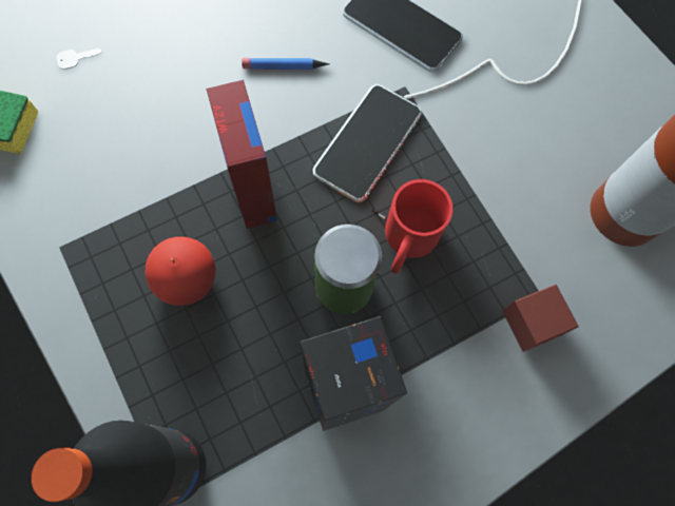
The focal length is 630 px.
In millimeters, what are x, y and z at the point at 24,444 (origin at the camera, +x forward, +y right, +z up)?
(1379, -684, -419)

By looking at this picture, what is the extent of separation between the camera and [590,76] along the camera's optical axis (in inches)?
32.62

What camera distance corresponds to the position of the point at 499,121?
0.804 meters

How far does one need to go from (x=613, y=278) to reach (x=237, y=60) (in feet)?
1.773

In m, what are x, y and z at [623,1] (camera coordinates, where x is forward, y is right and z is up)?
(1.792, 0.814, 0.715)

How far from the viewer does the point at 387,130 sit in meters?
0.786

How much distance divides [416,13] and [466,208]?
11.09 inches

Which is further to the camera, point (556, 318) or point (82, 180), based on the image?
point (82, 180)

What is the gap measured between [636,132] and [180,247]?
22.97 inches

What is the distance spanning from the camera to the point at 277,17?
844mm

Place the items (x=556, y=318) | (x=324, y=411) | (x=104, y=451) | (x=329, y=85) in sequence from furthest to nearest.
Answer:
(x=329, y=85), (x=556, y=318), (x=324, y=411), (x=104, y=451)

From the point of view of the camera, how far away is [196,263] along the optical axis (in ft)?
2.191

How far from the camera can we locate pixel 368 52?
2.725 feet

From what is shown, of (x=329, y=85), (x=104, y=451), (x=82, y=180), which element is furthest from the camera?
(x=329, y=85)

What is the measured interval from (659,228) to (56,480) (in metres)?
0.634

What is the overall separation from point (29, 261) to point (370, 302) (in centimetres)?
39.8

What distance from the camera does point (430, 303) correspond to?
0.727 m

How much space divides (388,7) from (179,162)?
0.347 m

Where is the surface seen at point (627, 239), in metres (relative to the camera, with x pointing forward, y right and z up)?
(0.739, 0.339, 0.015)

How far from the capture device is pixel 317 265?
0.613 metres

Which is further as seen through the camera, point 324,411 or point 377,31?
point 377,31

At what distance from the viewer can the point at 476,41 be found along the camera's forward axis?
840 millimetres

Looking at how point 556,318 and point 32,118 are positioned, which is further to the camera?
point 32,118
